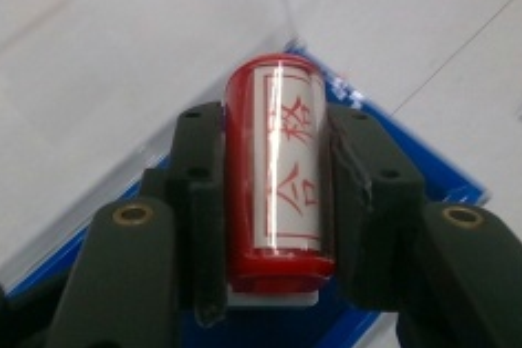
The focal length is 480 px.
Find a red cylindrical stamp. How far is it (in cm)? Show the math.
Pixel: (279, 216)
Endpoints: (273, 56), (281, 293)
Apparent span = sqrt((281 - 273)^2 + (293 - 56)^2) = 237 px
Real span: about 5.1 cm
Distance = focal length * real span / apparent span = 480 * 5.1 / 237 = 10.3 cm
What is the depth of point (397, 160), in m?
0.089
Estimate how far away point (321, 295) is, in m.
0.143
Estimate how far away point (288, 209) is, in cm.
9.6
